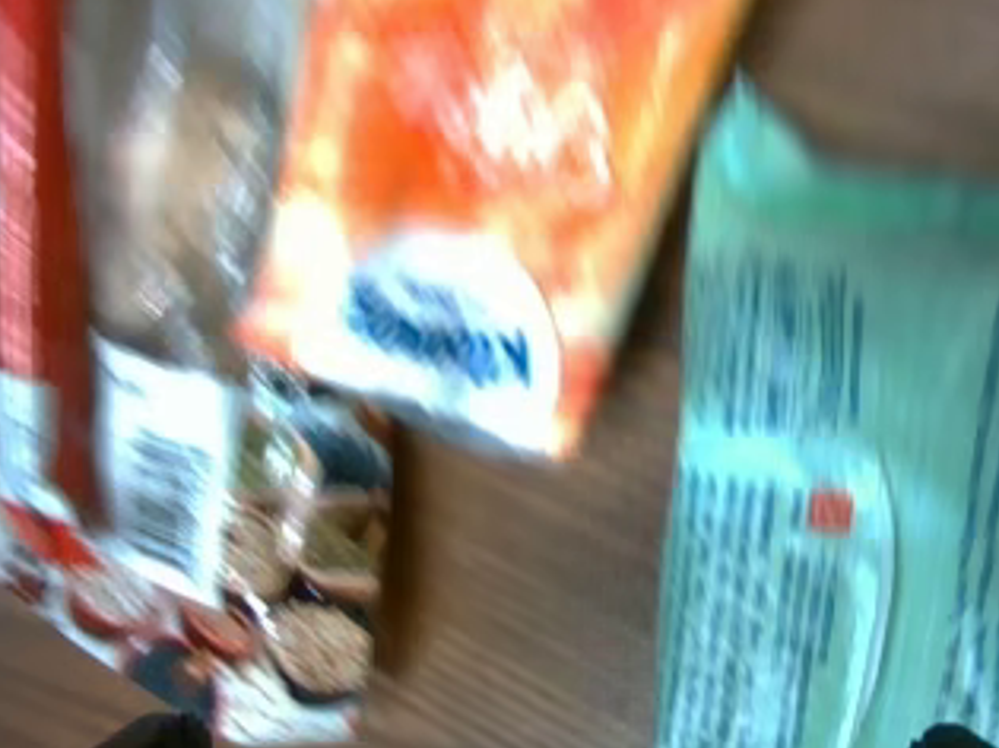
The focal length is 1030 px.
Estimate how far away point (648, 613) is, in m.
0.165
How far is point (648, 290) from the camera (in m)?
0.157
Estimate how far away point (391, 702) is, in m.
0.193
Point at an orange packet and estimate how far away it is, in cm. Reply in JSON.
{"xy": [524, 20], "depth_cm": 13.0}
